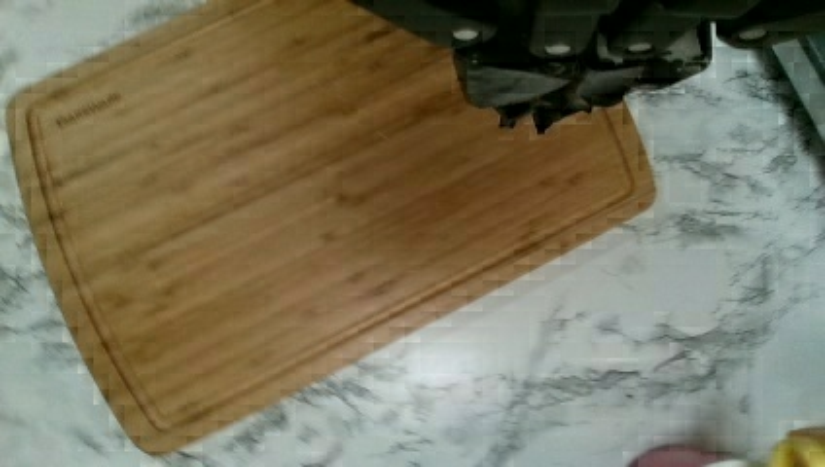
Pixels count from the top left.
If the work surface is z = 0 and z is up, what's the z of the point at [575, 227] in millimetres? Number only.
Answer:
18
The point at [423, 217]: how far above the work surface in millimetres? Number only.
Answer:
17
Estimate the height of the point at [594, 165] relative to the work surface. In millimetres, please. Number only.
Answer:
18
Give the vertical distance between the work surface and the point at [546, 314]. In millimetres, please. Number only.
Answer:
0
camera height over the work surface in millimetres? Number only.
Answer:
439
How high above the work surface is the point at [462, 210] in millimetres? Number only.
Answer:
17
